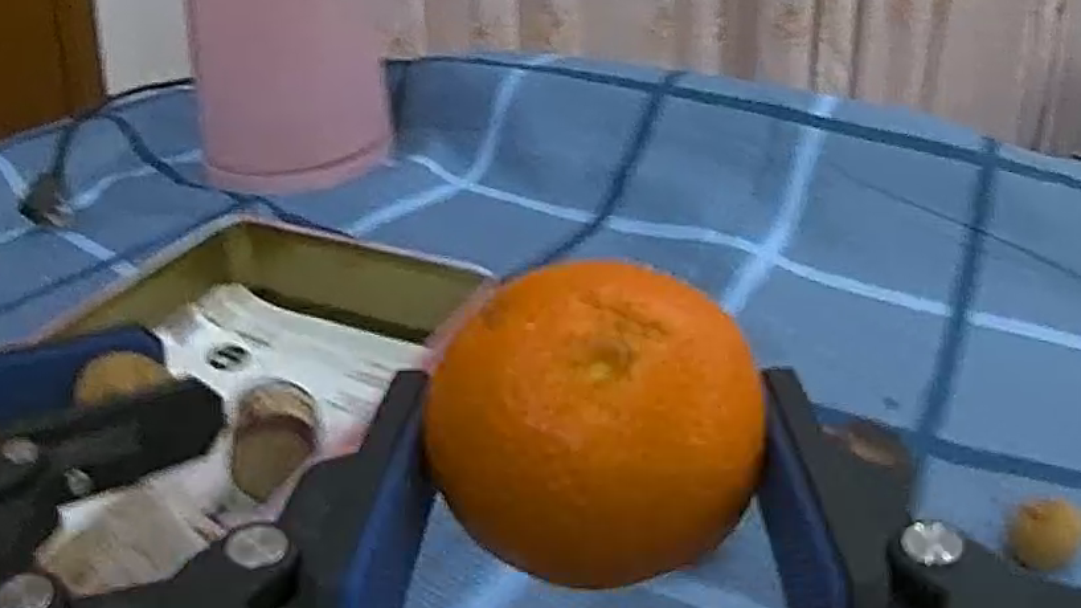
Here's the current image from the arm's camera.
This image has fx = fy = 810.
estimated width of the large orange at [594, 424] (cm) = 4
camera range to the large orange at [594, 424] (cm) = 9
